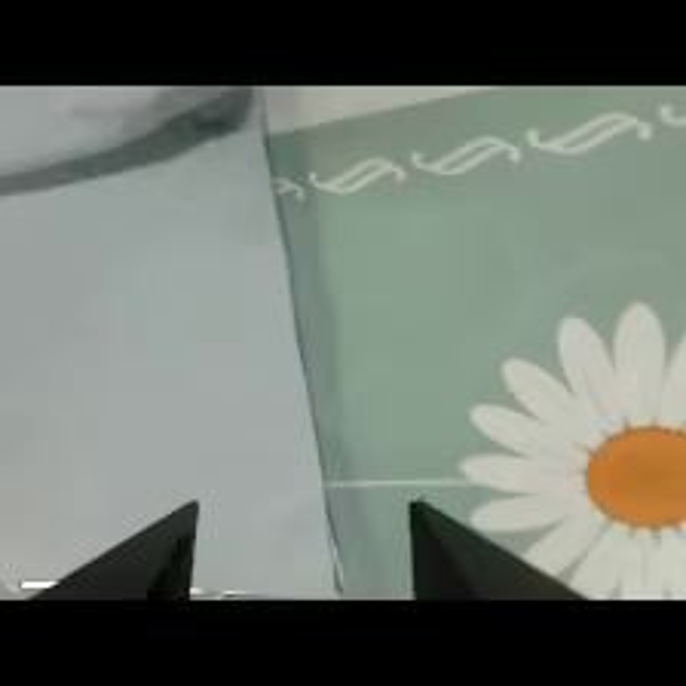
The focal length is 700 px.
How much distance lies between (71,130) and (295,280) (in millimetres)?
103

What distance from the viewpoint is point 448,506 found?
0.264 m

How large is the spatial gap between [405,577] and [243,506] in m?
0.073

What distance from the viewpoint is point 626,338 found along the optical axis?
0.729ft

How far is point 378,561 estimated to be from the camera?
0.932ft

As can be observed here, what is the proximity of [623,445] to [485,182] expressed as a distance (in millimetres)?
98

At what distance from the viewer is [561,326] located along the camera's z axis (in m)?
0.227

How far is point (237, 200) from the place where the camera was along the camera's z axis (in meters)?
0.251

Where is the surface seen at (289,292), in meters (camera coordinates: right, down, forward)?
(-0.003, -0.033, 0.256)

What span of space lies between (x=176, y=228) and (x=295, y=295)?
5.2 centimetres

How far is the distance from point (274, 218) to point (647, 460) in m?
0.151

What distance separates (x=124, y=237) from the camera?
0.894ft

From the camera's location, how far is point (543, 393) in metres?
0.237

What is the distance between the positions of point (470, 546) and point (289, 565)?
0.151m

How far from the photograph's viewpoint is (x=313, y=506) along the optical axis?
0.934 ft

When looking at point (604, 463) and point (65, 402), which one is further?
point (65, 402)

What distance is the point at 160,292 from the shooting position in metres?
0.275

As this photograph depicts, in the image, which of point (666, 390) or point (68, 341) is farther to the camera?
point (68, 341)

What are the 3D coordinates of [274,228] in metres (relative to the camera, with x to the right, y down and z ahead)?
(-0.008, -0.055, 0.249)

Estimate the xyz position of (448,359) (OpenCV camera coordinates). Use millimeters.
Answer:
(53, -8, 244)
